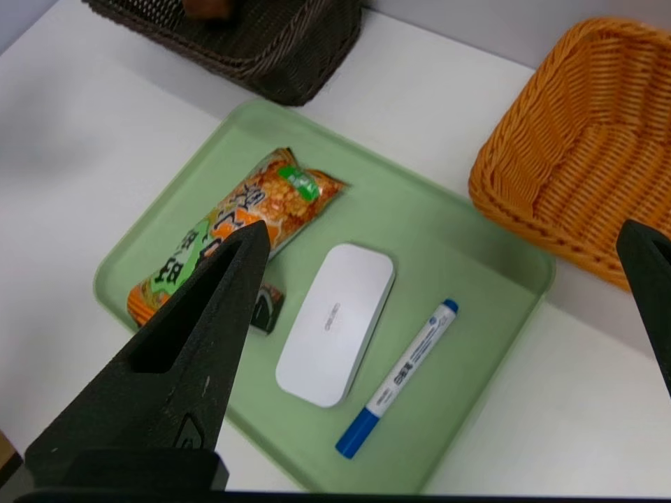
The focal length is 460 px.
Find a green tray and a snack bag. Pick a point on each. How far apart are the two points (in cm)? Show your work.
Green tray: pixel (465, 260), depth ≈ 39.4 cm
Snack bag: pixel (285, 193), depth ≈ 39.3 cm
Difference across the image ≈ 16.7 cm
Depth difference = 39.4 − 39.3 = 0.1 cm
Straight-line distance = √(difference across the image² + depth difference²) = √(16.7² + 0.1²) = 16.7 cm
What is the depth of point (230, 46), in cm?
54.7
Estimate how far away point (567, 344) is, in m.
0.35
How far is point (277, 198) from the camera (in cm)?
39.0
